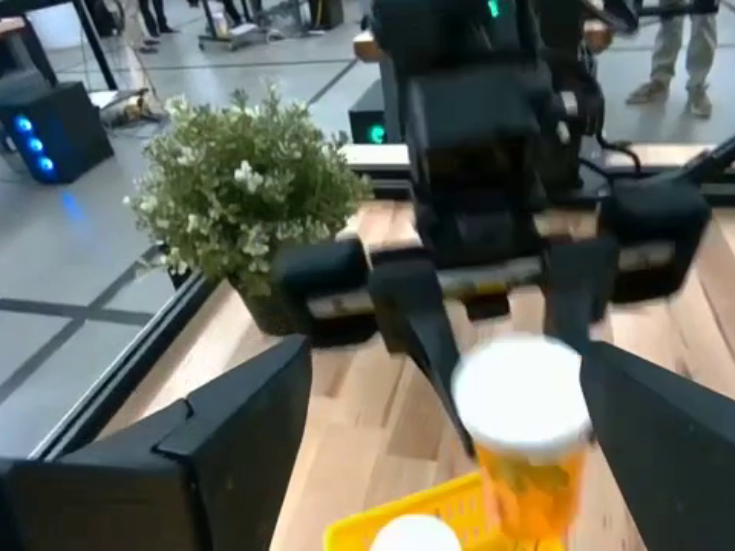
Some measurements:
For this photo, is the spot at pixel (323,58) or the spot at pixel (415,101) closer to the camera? The spot at pixel (415,101)
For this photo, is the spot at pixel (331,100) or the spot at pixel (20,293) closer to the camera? The spot at pixel (20,293)
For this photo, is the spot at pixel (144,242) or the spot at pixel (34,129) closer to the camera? The spot at pixel (144,242)
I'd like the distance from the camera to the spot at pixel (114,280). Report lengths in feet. 7.1ft
